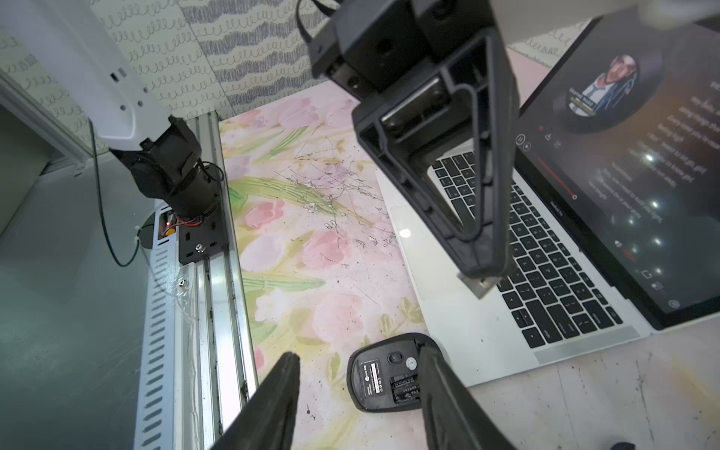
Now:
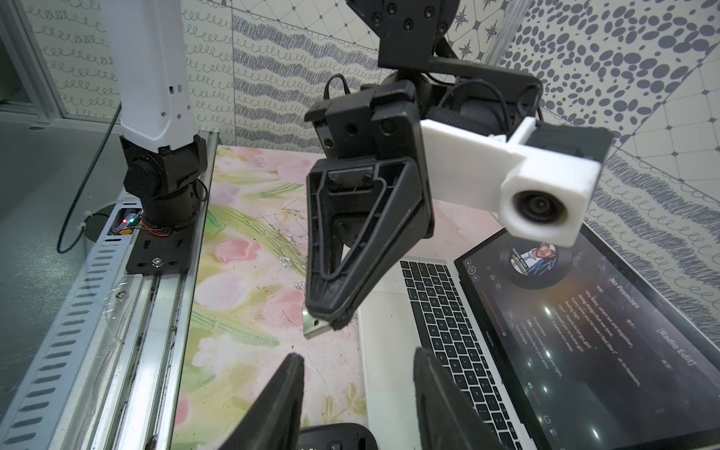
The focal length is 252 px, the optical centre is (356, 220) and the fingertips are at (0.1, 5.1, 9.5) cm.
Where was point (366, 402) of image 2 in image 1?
[421, 311]
